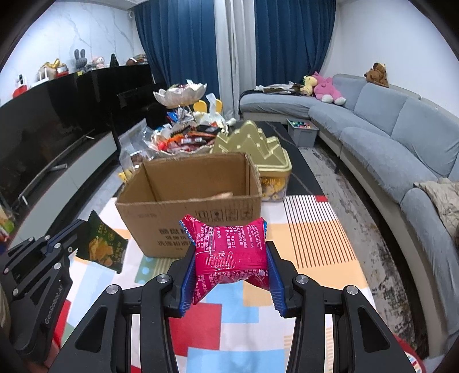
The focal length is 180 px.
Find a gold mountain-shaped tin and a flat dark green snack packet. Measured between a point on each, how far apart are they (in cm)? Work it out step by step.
Gold mountain-shaped tin: at (258, 149), depth ≈ 38.6 cm
Flat dark green snack packet: at (100, 246), depth ≈ 15.1 cm
Gap across the image ≈ 26.3 cm
Depth gap = 38.6 - 15.1 = 23.5 cm
Straight-line distance = √(gap across the image² + depth gap²) = √(26.3² + 23.5²) = 35.3 cm
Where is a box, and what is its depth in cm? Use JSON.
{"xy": [189, 209], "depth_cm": 24.6}
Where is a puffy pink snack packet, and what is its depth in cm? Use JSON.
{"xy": [229, 244], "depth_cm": 9.8}
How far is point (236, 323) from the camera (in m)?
0.235
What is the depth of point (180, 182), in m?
0.383
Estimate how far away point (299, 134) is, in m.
1.532
